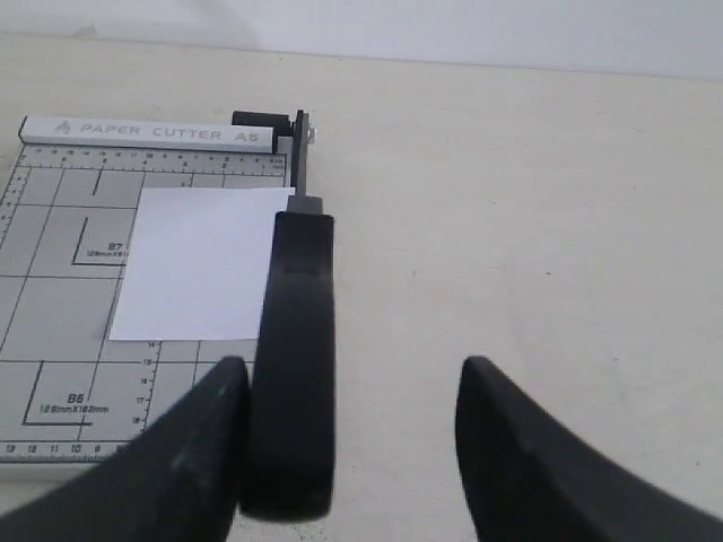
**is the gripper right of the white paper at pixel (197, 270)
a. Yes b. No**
a

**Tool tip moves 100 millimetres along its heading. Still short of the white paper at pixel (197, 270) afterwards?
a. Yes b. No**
a

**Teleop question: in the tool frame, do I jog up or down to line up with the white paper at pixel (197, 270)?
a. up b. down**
b

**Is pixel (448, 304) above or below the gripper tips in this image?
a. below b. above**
b

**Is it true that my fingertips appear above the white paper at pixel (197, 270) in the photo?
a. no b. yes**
a

